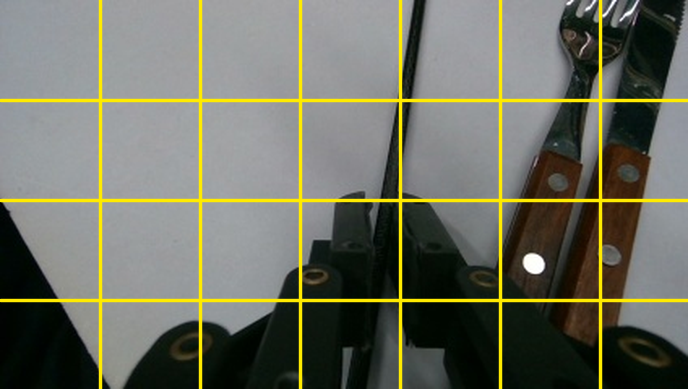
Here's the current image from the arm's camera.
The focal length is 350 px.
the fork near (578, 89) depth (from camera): 12.1 cm
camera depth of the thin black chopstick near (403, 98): 12.5 cm
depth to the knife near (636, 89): 11.8 cm
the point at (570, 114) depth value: 11.8 cm
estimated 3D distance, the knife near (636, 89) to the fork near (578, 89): 1.8 cm
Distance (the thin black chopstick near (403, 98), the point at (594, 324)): 8.8 cm
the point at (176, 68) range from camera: 13.7 cm
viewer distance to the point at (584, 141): 11.8 cm
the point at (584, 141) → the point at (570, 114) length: 1.1 cm
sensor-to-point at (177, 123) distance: 12.8 cm
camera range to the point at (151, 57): 13.9 cm
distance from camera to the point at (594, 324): 9.1 cm
